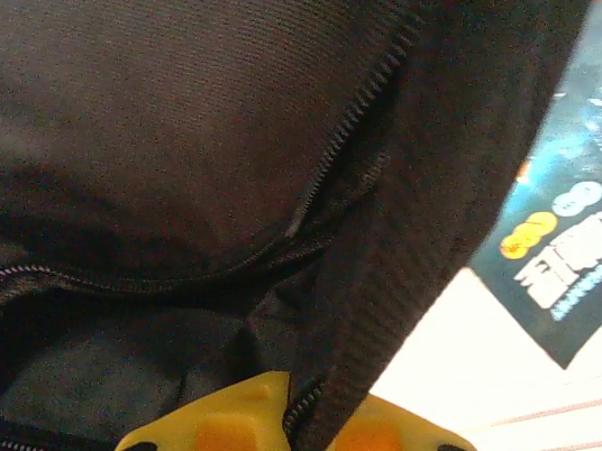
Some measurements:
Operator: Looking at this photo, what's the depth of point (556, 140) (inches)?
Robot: 6.5 in
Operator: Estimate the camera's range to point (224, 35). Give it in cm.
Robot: 12.5 cm
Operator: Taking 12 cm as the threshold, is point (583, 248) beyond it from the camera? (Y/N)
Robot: Y
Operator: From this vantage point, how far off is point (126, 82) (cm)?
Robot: 13.5 cm
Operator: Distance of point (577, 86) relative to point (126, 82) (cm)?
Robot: 15.0 cm
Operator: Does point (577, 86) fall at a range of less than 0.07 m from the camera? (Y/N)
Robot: N
